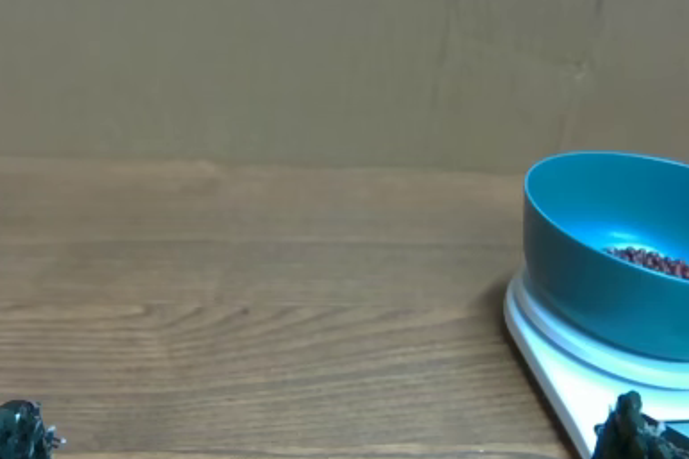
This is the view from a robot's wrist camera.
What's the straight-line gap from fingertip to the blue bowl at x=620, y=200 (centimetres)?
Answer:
39.0
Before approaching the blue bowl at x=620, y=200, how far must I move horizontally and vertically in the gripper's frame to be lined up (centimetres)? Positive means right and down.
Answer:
[20.9, 9.3]
